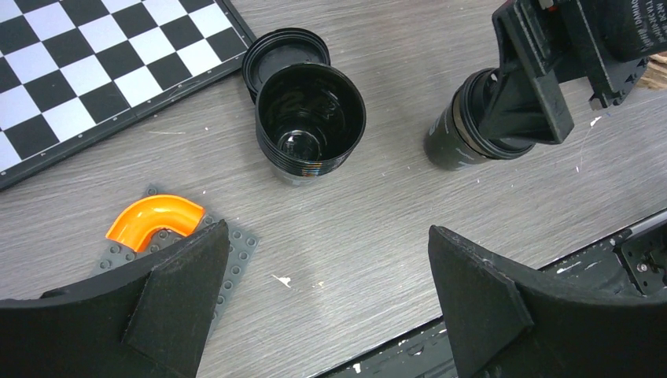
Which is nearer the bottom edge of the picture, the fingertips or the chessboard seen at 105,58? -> The fingertips.
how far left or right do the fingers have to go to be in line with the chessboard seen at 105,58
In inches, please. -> Left: 9.4 inches.
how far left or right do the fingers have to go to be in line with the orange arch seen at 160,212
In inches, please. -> Left: 6.4 inches.
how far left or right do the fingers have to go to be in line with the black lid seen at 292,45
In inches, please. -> Left: 1.6 inches.
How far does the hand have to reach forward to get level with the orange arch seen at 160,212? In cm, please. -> 11.1 centimetres.
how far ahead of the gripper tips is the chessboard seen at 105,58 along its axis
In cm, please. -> 25.2 centimetres.
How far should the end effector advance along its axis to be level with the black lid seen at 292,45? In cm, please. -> 27.9 centimetres.
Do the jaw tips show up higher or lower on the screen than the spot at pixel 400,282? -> Higher.
